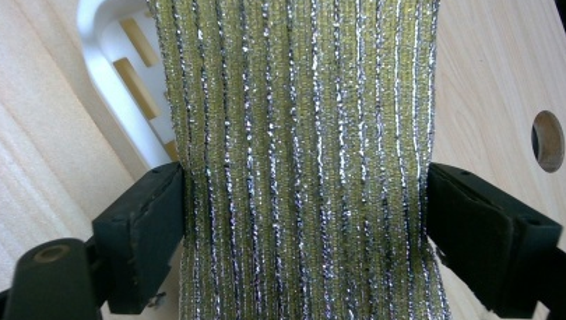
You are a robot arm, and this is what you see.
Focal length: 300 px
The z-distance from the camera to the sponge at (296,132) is 7.6 cm.
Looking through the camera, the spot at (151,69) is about 10.3 cm away.
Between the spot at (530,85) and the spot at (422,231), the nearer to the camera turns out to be the spot at (422,231).
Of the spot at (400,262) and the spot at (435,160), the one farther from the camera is the spot at (435,160).
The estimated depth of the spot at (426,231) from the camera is 8.5 cm.
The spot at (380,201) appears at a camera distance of 7.9 cm.
